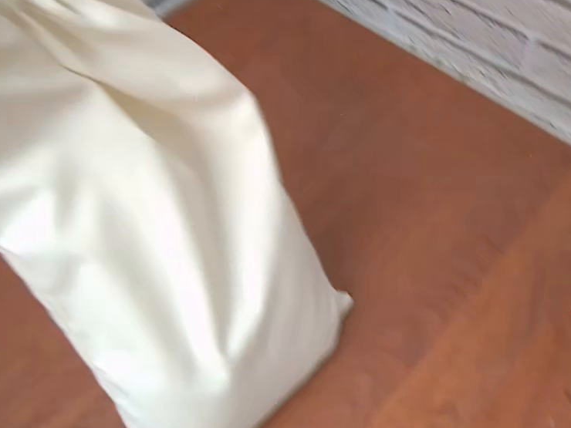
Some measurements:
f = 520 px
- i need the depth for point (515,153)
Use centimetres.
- 48.7 cm
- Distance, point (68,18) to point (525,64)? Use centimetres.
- 41.3 cm
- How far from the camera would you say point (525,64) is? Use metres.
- 0.500 m
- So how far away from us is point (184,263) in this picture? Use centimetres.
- 30.0 cm
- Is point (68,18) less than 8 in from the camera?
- nope
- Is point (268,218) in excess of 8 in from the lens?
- yep
